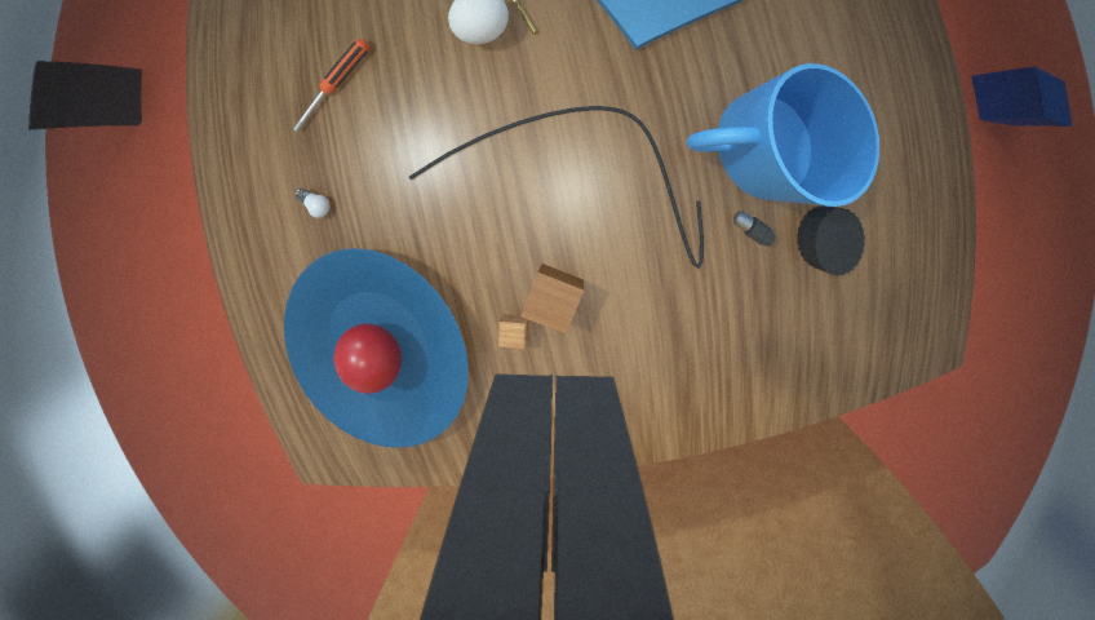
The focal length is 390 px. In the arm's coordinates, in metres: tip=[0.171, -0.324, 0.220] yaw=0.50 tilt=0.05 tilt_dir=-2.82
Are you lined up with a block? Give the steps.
Block: pixel (553, 299)
Spot straight below the gripper: (570, 263)
Offset right in the image ~ -0.010 m
Offset up in the image ~ -0.018 m
Image right, in the arm's axes = (cos(yaw), sin(yaw)) = (cos(0.50), sin(0.50)) = (0.878, 0.479)
Image up, in the arm's axes = (-sin(yaw), cos(yaw)) = (-0.479, 0.878)
Move = offset right * image right + offset up * image up = -0.010 * (0.878, 0.479) + (-0.018) * (-0.479, 0.878) = (0.000, -0.021) m
Target = tip + move = (0.171, -0.324) + (0.000, -0.021) = (0.171, -0.345) m
Distance to move = sqrt(0.000**2 + (-0.021)**2) = 0.021 m
Lined up (within 0.02 m)? 0.021 >= 0.02, so no
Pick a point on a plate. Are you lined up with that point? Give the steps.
Plate: pixel (390, 305)
Spot straight below the gripper: (570, 263)
Offset right in the image ~ -0.147 m
Offset up in the image ~ -0.037 m
Image right, in the arm's axes = (cos(yaw), sin(yaw)) = (cos(0.50), sin(0.50)) = (0.878, 0.479)
Image up, in the arm's axes = (-sin(yaw), cos(yaw)) = (-0.479, 0.878)
Move = offset right * image right + offset up * image up = -0.147 * (0.878, 0.479) + (-0.037) * (-0.479, 0.878) = (-0.111, -0.103) m
Target = tip + move = (0.171, -0.324) + (-0.111, -0.103) = (0.060, -0.427) m
Distance to move = sqrt((-0.111)**2 + (-0.103)**2) = 0.151 m
Lined up (within 0.02 m)? 0.151 >= 0.02, so no
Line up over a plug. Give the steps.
Plug: pixel (754, 229)
Spot straight below the gripper: (570, 263)
Offset right in the image ~ 0.136 m
Offset up in the image ~ 0.036 m
Image right, in the arm's axes = (cos(yaw), sin(yaw)) = (cos(0.50), sin(0.50)) = (0.878, 0.479)
Image up, in the arm's axes = (-sin(yaw), cos(yaw)) = (-0.479, 0.878)
Move = offset right * image right + offset up * image up = 0.136 * (0.878, 0.479) + 0.036 * (-0.479, 0.878) = (0.102, 0.097) m
Target = tip + move = (0.171, -0.324) + (0.102, 0.097) = (0.273, -0.227) m
Distance to move = sqrt(0.102**2 + 0.097**2) = 0.141 m
Lined up before the move (within 0.02 m)? 0.141 >= 0.02, so no
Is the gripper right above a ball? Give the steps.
Ball: pixel (367, 358)
Spot straight below the gripper: (570, 263)
Offset right in the image ~ -0.145 m
Offset up in the image ~ -0.063 m
Image right, in the arm's axes = (cos(yaw), sin(yaw)) = (cos(0.50), sin(0.50)) = (0.878, 0.479)
Image up, in the arm's axes = (-sin(yaw), cos(yaw)) = (-0.479, 0.878)
Move = offset right * image right + offset up * image up = -0.145 * (0.878, 0.479) + (-0.063) * (-0.479, 0.878) = (-0.097, -0.125) m
Target = tip + move = (0.171, -0.324) + (-0.097, -0.125) = (0.074, -0.449) m
Distance to move = sqrt((-0.097)**2 + (-0.125)**2) = 0.158 m
Lined up (within 0.02 m)? 0.158 >= 0.02, so no
